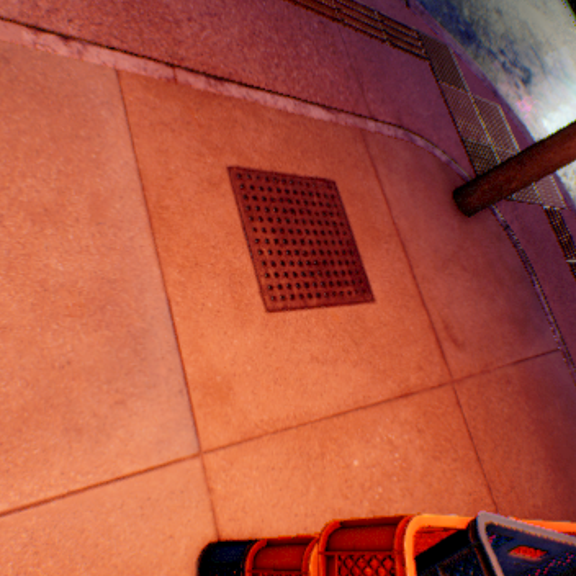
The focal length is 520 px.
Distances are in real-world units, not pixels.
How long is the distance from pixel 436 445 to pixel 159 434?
1363 millimetres

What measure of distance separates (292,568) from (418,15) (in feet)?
14.2

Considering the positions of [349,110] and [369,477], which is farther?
[349,110]

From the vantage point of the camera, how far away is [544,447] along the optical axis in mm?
3006

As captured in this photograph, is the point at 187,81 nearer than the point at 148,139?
No

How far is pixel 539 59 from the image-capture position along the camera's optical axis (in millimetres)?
7078

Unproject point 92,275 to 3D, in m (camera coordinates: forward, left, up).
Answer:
(1.66, 0.62, 0.04)

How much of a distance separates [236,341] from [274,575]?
819mm

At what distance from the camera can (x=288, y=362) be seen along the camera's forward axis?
2.04m

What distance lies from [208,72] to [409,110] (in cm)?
167

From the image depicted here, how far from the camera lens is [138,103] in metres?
2.03

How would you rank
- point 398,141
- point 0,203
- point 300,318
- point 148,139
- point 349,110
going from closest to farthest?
1. point 0,203
2. point 148,139
3. point 300,318
4. point 349,110
5. point 398,141

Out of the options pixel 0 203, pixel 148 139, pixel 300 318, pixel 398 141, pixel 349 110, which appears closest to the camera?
pixel 0 203

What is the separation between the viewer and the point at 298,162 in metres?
2.55

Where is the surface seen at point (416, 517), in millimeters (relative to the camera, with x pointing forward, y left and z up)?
(1076, -258, -462)

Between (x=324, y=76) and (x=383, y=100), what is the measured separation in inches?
20.8

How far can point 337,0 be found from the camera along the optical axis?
3432 mm

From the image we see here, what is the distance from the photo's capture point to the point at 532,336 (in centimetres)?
343

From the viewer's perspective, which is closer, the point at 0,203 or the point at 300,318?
the point at 0,203

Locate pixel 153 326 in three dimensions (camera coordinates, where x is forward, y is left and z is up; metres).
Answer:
(1.73, 0.45, -0.13)

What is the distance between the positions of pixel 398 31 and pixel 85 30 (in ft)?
8.66

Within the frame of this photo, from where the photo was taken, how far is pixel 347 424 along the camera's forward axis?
2121mm

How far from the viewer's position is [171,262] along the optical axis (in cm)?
187
